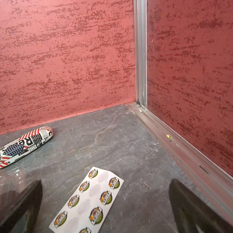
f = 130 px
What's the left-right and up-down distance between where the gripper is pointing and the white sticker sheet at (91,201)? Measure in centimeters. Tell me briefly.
Approximately 2.2 centimetres to the left and 13.3 centimetres down.
